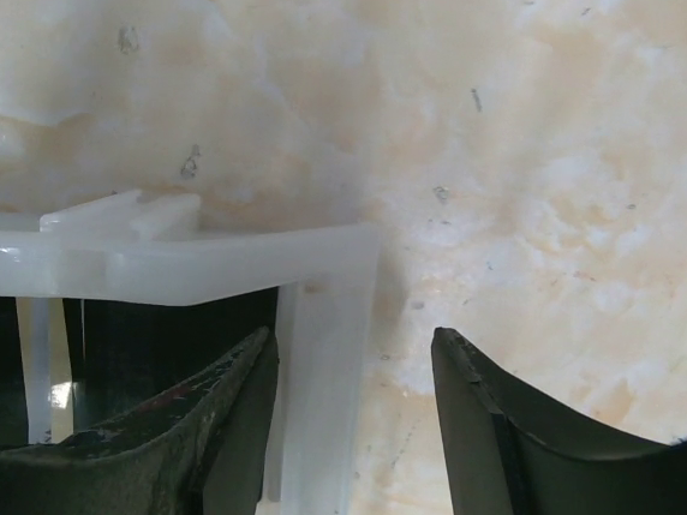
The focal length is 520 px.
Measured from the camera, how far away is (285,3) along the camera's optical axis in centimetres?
15.3

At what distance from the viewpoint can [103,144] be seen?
159mm

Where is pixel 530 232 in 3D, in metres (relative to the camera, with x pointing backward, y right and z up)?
(-0.174, 0.064, 0.009)

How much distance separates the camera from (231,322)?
16.5 cm

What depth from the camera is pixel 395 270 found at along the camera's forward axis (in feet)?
0.569

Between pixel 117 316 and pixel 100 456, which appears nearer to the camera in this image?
pixel 100 456

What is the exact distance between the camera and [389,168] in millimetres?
166

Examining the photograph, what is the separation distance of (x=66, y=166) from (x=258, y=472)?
106 millimetres

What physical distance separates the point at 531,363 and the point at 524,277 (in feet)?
0.107

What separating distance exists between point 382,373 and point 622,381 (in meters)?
0.092

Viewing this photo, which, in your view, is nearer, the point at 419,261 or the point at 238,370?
the point at 238,370

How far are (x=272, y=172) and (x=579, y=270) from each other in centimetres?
11.1

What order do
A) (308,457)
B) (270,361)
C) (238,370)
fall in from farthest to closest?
(308,457)
(270,361)
(238,370)

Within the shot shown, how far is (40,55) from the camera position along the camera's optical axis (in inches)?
5.99

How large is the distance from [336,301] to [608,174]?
0.332 feet

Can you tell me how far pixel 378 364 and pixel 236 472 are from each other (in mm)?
85

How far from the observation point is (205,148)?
0.161 meters

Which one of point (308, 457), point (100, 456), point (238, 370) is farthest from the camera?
point (308, 457)

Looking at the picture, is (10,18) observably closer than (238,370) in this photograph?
No

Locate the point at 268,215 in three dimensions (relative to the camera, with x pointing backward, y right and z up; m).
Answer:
(-0.166, -0.023, 0.013)

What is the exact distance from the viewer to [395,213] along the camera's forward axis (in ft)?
0.555

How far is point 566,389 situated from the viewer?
0.188 metres

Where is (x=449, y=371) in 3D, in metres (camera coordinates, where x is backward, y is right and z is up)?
(-0.120, 0.025, -0.027)
